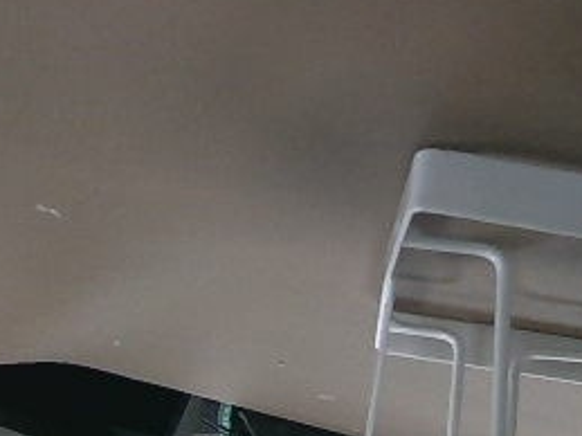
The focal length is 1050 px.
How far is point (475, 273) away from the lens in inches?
11.47

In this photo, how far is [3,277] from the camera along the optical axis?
389 millimetres

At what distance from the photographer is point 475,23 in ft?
0.574

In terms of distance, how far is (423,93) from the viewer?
0.201 m

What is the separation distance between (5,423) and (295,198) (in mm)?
331

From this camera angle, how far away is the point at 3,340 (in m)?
0.479

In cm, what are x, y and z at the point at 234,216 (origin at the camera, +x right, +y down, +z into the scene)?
(-1.5, 0.0, 28.5)

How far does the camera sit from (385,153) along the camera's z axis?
22.9 centimetres

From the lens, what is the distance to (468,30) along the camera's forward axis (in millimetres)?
178

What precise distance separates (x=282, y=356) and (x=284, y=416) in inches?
5.96

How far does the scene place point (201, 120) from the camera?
231mm

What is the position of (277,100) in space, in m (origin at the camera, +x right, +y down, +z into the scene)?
(-0.003, -0.024, 0.216)

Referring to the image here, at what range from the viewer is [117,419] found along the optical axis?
57.9cm

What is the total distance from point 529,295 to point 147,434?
334 mm

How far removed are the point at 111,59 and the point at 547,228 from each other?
0.095 meters

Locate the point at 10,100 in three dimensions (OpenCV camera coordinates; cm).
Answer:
(-6.2, -2.6, 24.2)
